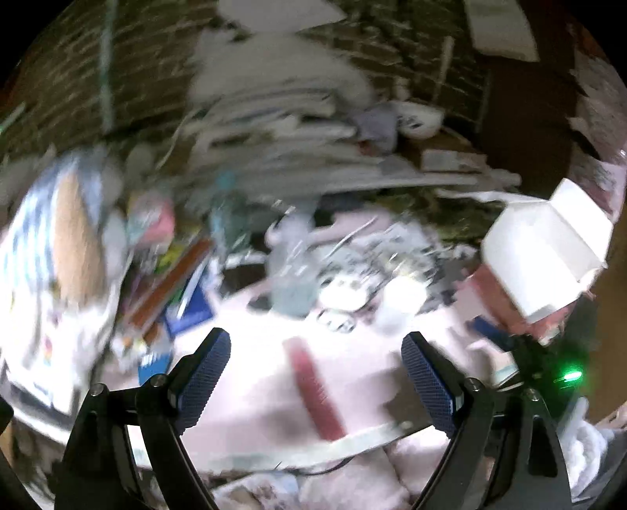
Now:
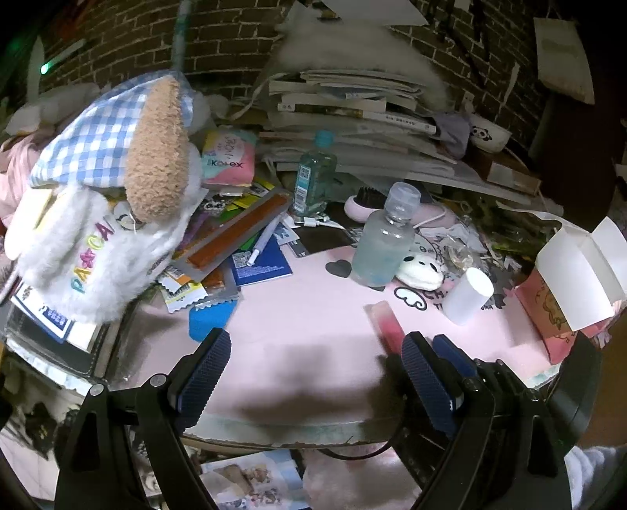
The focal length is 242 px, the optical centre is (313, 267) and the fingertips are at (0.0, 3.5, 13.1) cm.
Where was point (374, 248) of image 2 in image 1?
[281, 284]
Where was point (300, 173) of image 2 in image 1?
[213, 217]
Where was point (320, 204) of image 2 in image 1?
[242, 238]
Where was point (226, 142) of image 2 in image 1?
[143, 205]
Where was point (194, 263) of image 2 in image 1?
[134, 322]
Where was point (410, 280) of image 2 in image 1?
[330, 304]
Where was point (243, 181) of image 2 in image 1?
[165, 236]
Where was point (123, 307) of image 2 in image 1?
[85, 374]
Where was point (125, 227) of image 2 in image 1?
[69, 309]
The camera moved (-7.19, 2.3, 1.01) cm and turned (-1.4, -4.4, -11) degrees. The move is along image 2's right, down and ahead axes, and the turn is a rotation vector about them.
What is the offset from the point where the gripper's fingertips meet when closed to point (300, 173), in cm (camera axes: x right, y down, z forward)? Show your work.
Same point in image 1: (213, 217)
Lens distortion: too large to triangulate
Estimated depth ≈ 26.4 cm
Right of the camera ≈ -1.4 cm
Down from the camera ≈ -10.8 cm
Offset = (right, down, depth) - fingertips = (-1.4, -10.8, 26.4) - (0.0, 3.5, 13.1) = (-1.4, -14.3, 13.3) cm
Would closing now pinch that exact spot? no
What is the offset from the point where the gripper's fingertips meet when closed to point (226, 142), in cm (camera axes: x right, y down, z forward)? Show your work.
Same point in image 1: (143, 205)
Lens distortion: too large to triangulate
Estimated depth ≈ 25.3 cm
Right of the camera ≈ -10.6 cm
Down from the camera ≈ -15.2 cm
Offset = (right, down, depth) - fingertips = (-10.6, -15.2, 25.3) - (0.0, 3.5, 13.1) = (-10.6, -18.7, 12.2) cm
Would closing now pinch that exact spot? no
